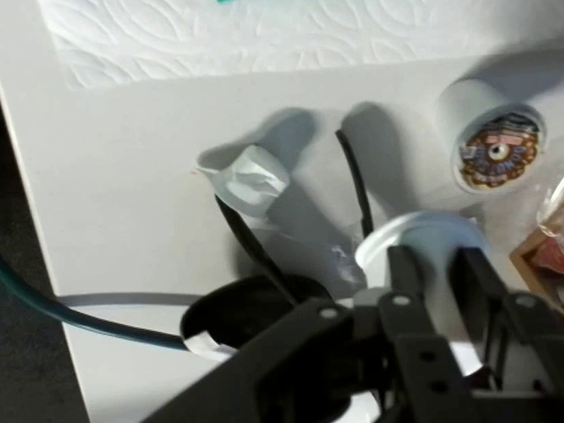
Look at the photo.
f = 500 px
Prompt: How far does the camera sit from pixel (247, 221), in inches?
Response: 11.9 in

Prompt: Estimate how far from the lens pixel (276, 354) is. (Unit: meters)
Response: 0.104 m

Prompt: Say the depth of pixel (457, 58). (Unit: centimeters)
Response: 24.9 cm

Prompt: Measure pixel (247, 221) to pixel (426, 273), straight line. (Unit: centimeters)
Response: 15.8 cm

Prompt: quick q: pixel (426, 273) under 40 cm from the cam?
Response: yes

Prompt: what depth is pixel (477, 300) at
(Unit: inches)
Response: 5.5 in

